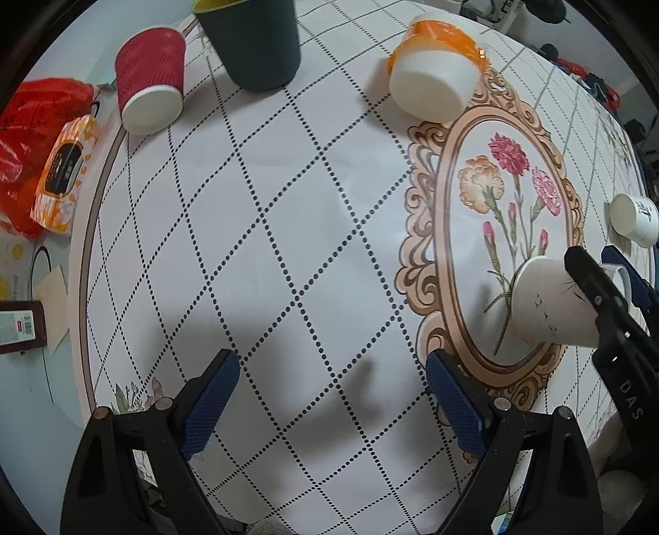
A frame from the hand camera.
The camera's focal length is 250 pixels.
Between point [517, 233] and point [333, 338], what's the distance? I need it in inches. Digits only. 10.2
Range to point [508, 231]? I need it in inches. Digits only. 9.8
What's the camera's distance to point [161, 115]? I need it in inches. Digits only. 9.1
I want to know how far point [297, 377] is from the camera. I need it in inches. Digits only. 9.8
How far from the camera would you say point [517, 233] is? I need it in inches. Digits only. 9.8
Using depth, how far is point [297, 377] from point [161, 115]? I need it in inches. Digits only. 15.1
